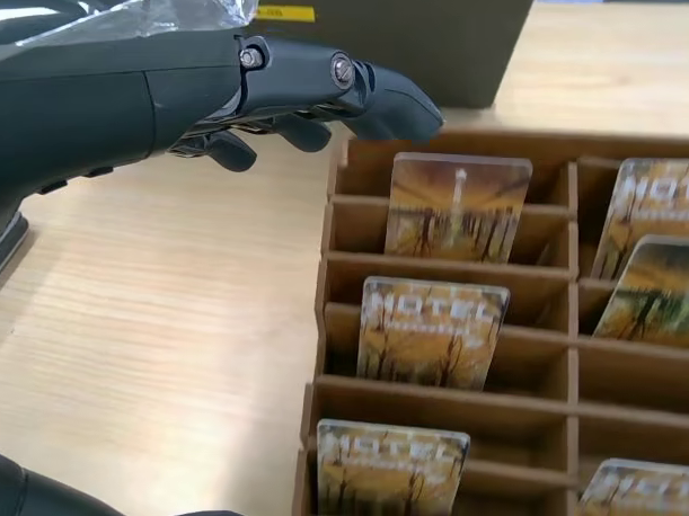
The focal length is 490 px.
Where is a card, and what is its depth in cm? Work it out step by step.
Position in the image: (458, 194)
Edges: (390, 203), (520, 211)
Span in pixels = sqrt((520 - 390)^2 + (211 - 203)^2) = 130 px
True span ≈ 5.3 cm
Distance = focal length * true span / span in pixels = 490 * 5.3 / 130 = 20.0 cm
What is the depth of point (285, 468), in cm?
25.7
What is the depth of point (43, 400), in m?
0.290
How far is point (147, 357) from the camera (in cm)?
30.3
